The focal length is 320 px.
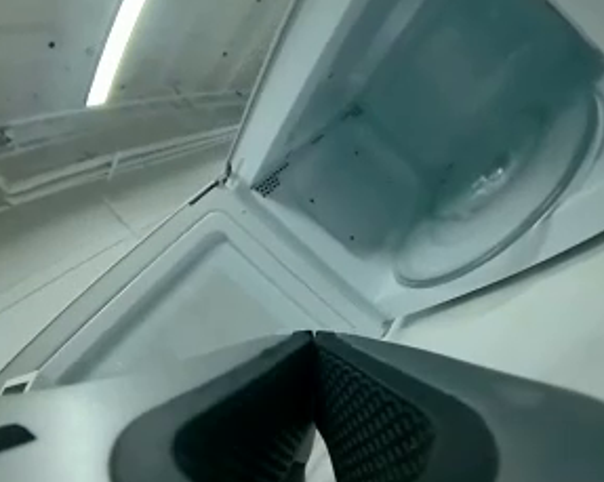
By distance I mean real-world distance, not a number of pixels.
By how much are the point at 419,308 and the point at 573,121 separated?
0.21 m

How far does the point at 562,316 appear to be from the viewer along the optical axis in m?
0.16

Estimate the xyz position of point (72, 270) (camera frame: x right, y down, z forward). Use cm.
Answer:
(-221.1, 34.9, 274.8)

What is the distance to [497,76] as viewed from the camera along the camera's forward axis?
322 millimetres

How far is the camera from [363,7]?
15.2 cm

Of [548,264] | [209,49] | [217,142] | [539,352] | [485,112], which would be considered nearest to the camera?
[539,352]

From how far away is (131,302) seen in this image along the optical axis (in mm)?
254

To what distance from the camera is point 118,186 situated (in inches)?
133.58

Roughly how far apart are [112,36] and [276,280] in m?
2.65

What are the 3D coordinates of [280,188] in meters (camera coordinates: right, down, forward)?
(-0.023, -0.056, 0.338)

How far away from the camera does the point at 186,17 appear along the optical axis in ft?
9.61

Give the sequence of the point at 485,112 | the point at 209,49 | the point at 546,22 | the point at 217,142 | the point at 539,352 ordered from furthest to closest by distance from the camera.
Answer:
the point at 217,142, the point at 209,49, the point at 485,112, the point at 546,22, the point at 539,352

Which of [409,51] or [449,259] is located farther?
[409,51]

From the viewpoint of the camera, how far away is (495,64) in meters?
0.31

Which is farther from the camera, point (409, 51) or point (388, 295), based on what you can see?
point (409, 51)

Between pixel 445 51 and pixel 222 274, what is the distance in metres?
0.38

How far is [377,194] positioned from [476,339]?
245 millimetres

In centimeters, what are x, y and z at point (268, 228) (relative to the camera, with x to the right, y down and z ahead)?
(-3.4, -1.2, 32.0)

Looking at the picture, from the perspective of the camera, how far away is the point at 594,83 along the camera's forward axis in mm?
187

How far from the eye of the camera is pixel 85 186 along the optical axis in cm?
318.2

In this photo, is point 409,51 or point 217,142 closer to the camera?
point 409,51

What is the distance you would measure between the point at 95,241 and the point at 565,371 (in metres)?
3.67

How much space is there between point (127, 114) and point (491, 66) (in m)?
4.03
